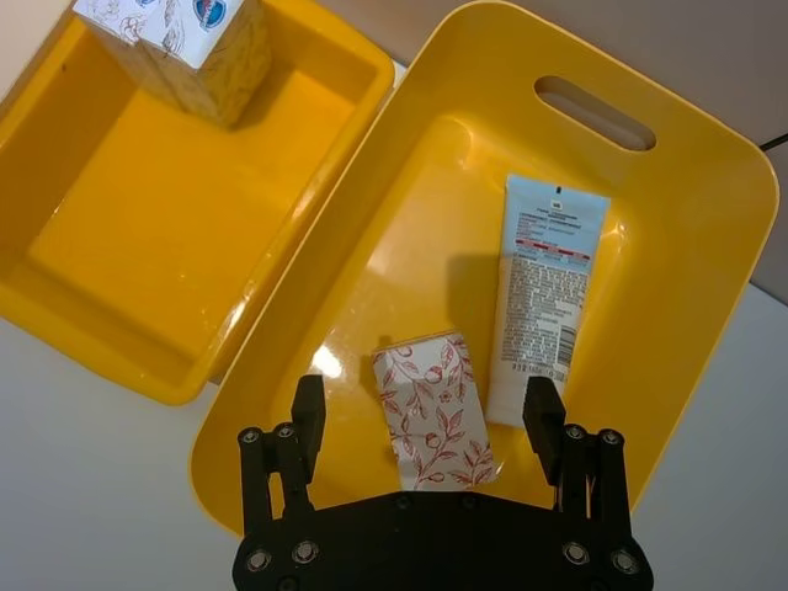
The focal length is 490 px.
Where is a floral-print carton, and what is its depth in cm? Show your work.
Position in the image: (432, 414)
Edge pixels: (388, 427), (480, 405)
Span in pixels = sqrt((480 - 388)^2 + (427 - 405)^2) = 95 px
Actual span: about 6.3 cm
Depth = focal length * actual span / span in pixels = 490 * 6.3 / 95 = 32.5 cm
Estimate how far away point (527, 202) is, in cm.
35.2
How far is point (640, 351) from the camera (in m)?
0.289
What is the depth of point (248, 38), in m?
0.284
